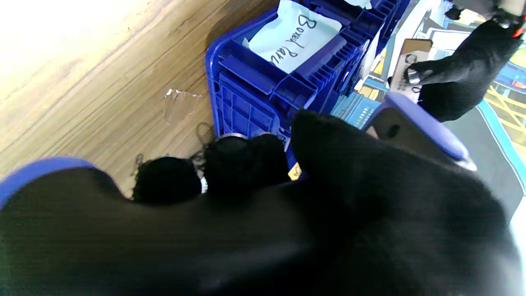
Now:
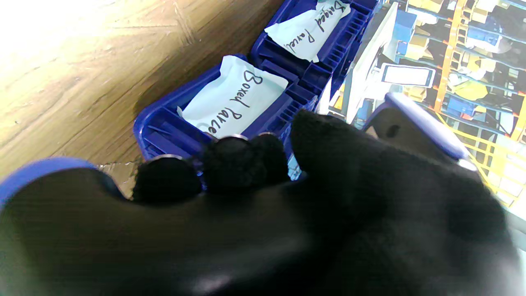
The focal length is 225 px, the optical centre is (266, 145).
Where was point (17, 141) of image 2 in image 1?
[127, 47]
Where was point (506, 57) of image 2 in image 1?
out of view
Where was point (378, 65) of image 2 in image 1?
[423, 30]
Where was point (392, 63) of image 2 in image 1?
[439, 28]
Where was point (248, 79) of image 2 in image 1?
[302, 23]
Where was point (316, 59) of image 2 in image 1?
[369, 6]
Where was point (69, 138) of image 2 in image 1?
[159, 56]
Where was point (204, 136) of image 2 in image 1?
[269, 67]
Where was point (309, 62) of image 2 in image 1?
[362, 9]
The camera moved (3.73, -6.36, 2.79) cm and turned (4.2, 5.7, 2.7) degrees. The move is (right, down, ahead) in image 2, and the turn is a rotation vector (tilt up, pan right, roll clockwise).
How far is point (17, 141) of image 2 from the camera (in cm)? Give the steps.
Match in image 1: (127, 47)
Lens distortion: too large to triangulate
Depth by eye: about 16.1 cm
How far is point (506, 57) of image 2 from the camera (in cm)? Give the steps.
Match in image 1: out of view, so can't triangulate
Depth by eye: about 71.8 cm
